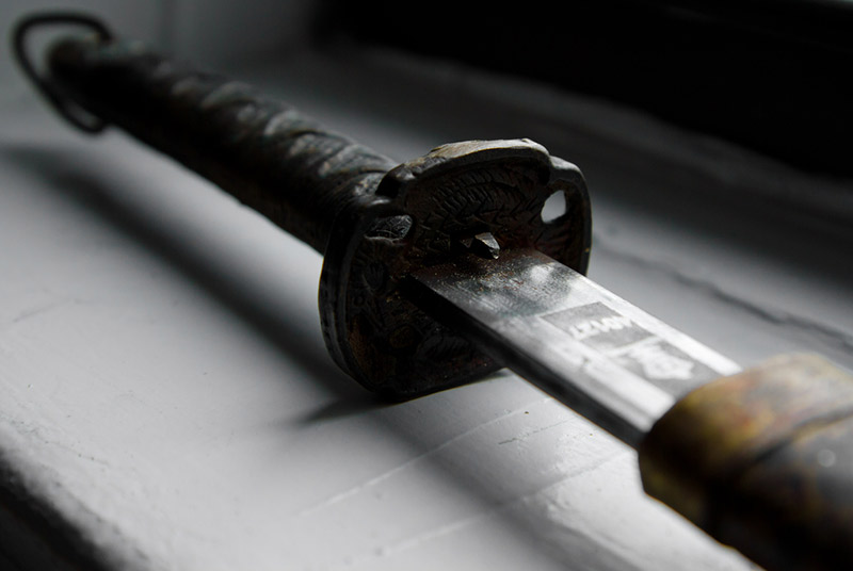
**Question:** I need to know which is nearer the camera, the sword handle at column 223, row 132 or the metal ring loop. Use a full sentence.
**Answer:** When the sword handle at column 223, row 132 and the metal ring loop are compared by distance to the camera, the closer is the sword handle.

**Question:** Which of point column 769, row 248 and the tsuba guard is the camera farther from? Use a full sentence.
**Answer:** Between point column 769, row 248 and the tsuba guard, the greater distance from the camera belongs to point column 769, row 248.

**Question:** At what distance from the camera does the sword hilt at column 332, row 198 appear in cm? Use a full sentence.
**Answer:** From the lens, the sword hilt at column 332, row 198 is about 39.9cm away.

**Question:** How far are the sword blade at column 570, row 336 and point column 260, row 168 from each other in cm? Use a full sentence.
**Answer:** A straight line from the sword blade at column 570, row 336 to point column 260, row 168 would be 12.4cm long.

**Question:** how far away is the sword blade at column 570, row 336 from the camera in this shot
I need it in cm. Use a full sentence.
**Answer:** The range from the camera to the sword blade at column 570, row 336 is 35.2cm.

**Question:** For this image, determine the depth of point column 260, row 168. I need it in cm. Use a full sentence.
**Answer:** The distance between the lens and point column 260, row 168 is 42.9cm.

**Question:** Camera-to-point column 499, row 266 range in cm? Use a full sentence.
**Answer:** Point column 499, row 266 is at a depth of 38.6cm.

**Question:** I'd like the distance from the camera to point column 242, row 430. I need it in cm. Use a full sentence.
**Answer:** Point column 242, row 430 lies at roughly 38.3cm from the camera.

